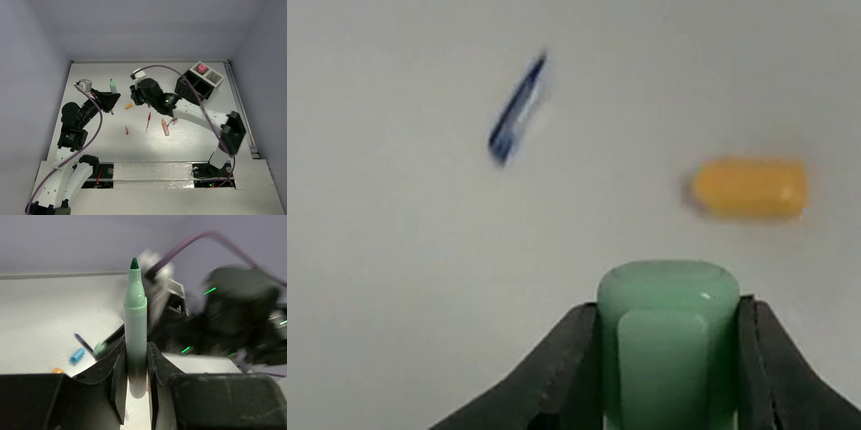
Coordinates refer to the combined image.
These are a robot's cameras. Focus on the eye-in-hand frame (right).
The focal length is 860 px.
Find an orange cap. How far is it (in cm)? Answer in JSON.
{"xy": [751, 186], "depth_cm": 33.4}
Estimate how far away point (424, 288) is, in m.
0.35
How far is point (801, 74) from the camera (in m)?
0.36
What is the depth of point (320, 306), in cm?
35.2
